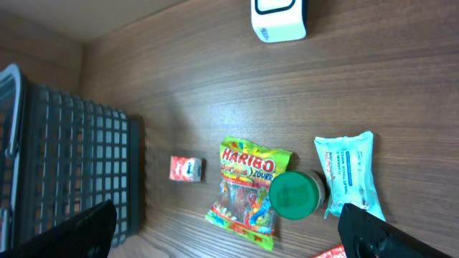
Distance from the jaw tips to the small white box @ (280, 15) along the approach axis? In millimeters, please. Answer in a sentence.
The small white box @ (280, 15) lies ahead of the gripper tips, along the gripper axis, by 360mm.
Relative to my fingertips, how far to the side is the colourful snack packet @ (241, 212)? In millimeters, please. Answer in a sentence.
The lateral move that lines the hand up with the colourful snack packet @ (241, 212) is 23mm to the right.
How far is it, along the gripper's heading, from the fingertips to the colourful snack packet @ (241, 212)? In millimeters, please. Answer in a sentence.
To be level with the colourful snack packet @ (241, 212), the gripper must still advance 243mm.
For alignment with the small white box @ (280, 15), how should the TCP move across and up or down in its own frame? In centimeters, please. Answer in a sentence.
To center the small white box @ (280, 15) on the tool axis, the gripper moves 8.6cm to the right and 8.2cm up.
